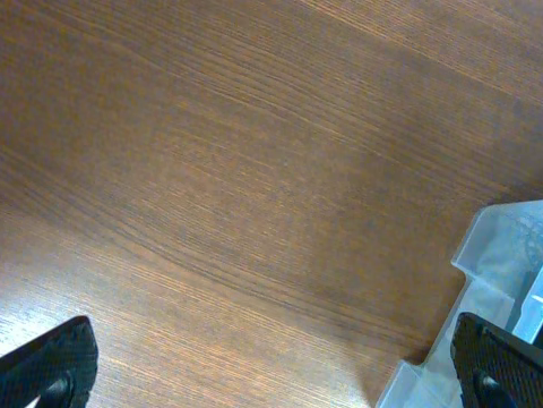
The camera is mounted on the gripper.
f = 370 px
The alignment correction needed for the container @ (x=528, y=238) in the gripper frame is 7.4in right and 2.8in down.
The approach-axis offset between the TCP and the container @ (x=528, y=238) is 6.5in.
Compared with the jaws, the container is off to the right.
